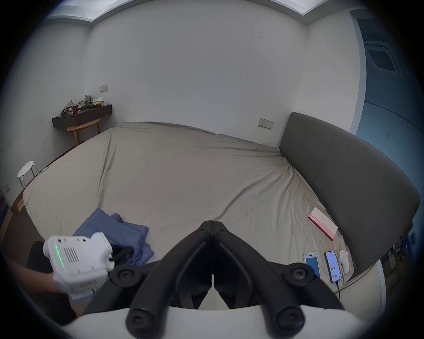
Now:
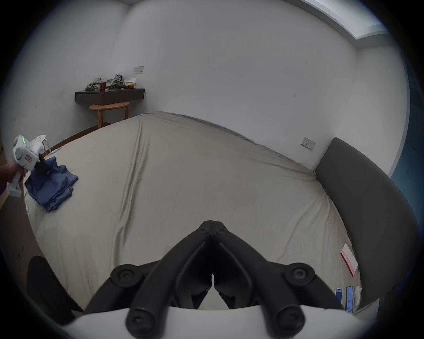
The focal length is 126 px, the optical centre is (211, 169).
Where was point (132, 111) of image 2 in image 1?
[103, 126]
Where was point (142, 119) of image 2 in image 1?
[111, 132]
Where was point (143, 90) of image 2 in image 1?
[110, 106]
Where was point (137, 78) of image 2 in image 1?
[103, 96]
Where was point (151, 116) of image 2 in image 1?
[119, 128]
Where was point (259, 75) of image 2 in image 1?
[206, 72]
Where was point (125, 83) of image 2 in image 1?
[94, 103]
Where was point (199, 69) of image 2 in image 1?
[154, 78]
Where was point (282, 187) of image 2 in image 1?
[231, 164]
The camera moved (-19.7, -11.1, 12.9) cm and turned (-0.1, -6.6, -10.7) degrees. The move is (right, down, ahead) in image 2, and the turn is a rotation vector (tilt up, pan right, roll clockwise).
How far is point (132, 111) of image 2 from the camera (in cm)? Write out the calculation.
Match in image 1: (103, 126)
Lens distortion: too large to triangulate
Depth ≈ 140.1 cm
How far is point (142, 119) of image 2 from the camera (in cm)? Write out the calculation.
Match in image 1: (111, 132)
Lens distortion: too large to triangulate
Depth ≈ 95.3 cm
